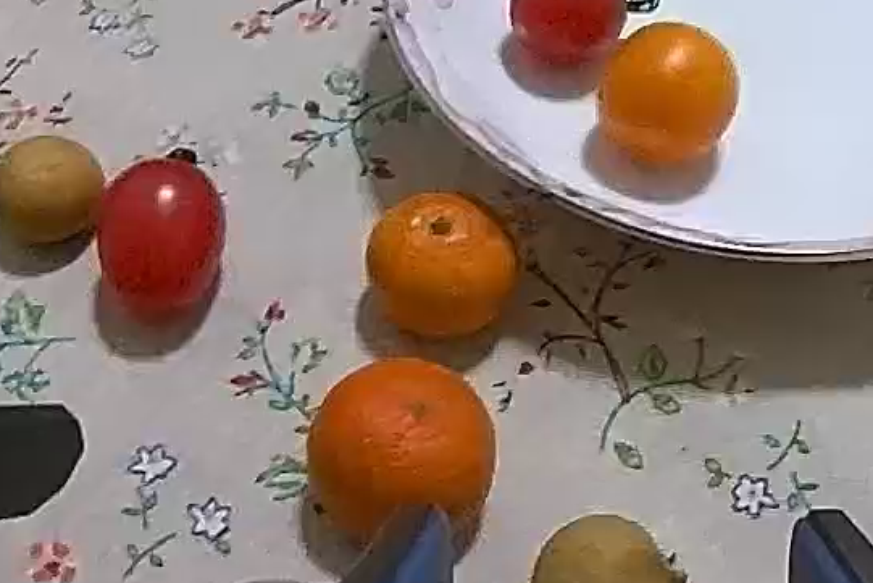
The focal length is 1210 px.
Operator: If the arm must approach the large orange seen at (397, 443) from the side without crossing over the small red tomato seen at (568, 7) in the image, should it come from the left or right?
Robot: Left.
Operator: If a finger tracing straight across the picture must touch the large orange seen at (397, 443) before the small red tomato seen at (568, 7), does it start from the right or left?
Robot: Left.
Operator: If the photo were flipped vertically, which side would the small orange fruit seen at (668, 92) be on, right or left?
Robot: Right.
